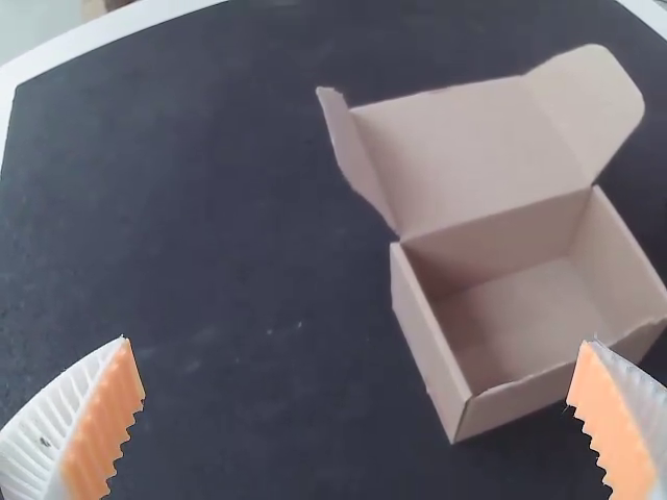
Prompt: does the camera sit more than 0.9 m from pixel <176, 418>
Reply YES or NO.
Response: NO

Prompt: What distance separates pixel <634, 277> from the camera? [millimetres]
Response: Maybe 390 mm.

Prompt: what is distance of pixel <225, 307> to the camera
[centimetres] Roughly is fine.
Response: Roughly 48 cm from the viewpoint.

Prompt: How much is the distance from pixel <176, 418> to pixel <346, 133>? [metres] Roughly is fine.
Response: Around 0.25 m, point to point.

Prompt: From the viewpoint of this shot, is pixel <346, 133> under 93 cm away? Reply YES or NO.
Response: YES

